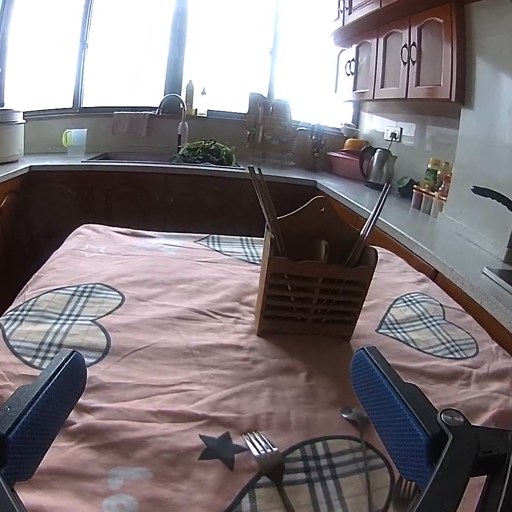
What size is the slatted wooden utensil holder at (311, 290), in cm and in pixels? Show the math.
Real size ≈ 18.7 cm
Edge pixels: (310, 334), (327, 199)
Size in the image = √((327 − 310)² + (334 − 199)²) = 136 px
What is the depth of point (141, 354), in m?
0.365
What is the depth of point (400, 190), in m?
1.418
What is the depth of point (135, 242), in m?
0.690
